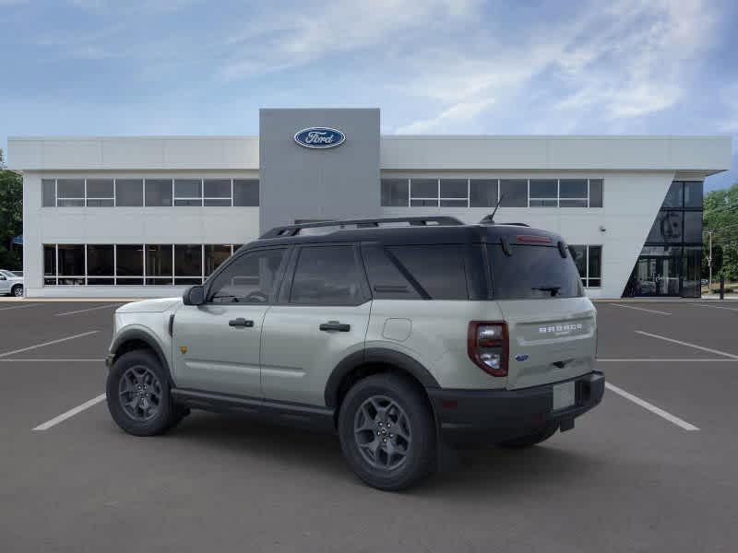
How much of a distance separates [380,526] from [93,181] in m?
30.2

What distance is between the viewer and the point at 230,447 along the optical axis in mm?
5215

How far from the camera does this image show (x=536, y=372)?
13.3ft

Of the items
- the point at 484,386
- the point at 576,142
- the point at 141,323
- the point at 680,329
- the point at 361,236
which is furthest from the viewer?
the point at 576,142

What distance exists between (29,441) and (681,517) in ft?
16.4

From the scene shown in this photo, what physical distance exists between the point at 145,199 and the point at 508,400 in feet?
94.2

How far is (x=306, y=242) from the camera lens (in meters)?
4.83

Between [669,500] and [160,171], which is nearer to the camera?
[669,500]

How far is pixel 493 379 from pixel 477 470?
1.11 m

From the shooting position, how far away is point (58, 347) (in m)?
11.7

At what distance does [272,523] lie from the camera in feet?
11.8

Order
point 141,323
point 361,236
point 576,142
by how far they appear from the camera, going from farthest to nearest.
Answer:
point 576,142, point 141,323, point 361,236

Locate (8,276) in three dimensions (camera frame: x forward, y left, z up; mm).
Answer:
(31656, 18122, -23)

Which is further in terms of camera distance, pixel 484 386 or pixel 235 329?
pixel 235 329

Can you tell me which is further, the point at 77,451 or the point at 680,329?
the point at 680,329

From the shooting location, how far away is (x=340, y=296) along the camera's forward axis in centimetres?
452

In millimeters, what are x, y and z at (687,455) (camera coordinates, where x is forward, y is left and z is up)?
(4984, -2525, -1421)

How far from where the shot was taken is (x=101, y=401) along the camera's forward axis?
694 centimetres

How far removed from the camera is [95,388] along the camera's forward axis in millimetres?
7719

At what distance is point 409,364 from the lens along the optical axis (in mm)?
4031

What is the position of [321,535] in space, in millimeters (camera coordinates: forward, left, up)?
(3459, 261, -1422)

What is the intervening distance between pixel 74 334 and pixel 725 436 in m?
12.9

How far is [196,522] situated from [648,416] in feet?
15.3
